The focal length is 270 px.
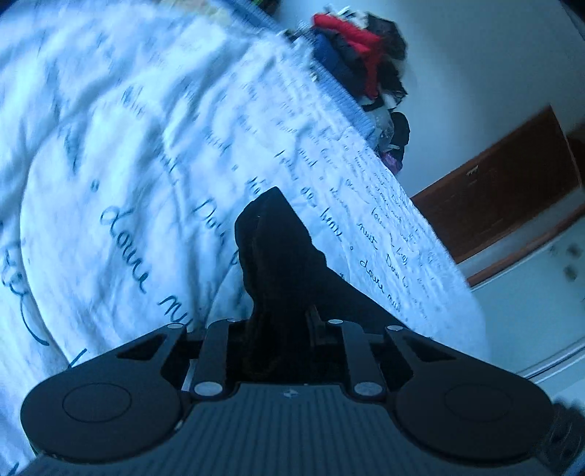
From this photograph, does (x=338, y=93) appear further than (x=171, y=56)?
Yes

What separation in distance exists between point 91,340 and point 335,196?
316 millimetres

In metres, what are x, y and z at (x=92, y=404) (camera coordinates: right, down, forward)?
(-0.048, 0.038, 0.044)

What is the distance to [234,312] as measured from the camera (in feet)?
0.54

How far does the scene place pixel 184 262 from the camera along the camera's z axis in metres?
0.15

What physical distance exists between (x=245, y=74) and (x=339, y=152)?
0.696 ft

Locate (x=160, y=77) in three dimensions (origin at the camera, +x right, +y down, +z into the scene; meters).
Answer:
(-0.121, -0.157, 0.199)

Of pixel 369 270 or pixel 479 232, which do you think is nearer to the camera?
pixel 369 270

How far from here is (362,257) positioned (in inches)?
12.57

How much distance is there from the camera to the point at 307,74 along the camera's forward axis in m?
0.63

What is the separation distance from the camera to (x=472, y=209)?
7.181 ft

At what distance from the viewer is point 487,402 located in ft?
0.15

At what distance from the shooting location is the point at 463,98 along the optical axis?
1.76 m

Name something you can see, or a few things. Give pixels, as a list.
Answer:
- pants (281, 249)

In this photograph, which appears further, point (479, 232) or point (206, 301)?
point (479, 232)

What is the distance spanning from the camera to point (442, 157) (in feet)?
6.93

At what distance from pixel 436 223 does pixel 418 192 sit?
353mm

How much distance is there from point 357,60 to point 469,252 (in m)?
2.16
